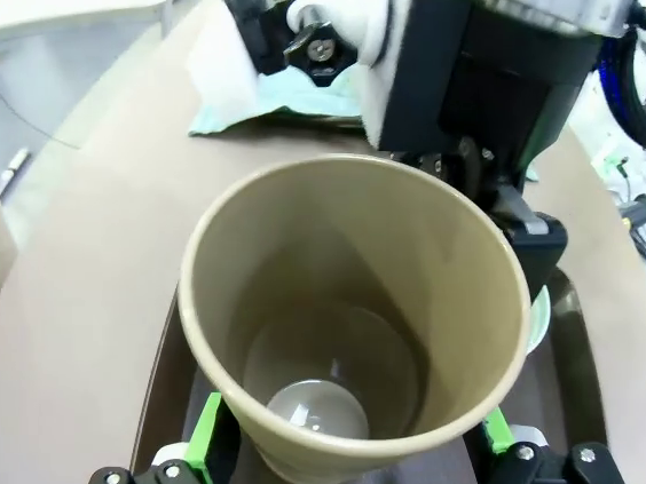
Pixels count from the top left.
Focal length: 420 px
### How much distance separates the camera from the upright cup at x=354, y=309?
Depth: 15.5 cm.

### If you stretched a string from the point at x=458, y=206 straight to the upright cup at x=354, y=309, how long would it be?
Around 6.2 cm.

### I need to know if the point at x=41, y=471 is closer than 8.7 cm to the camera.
No.

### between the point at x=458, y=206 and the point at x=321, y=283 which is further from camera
The point at x=321, y=283.

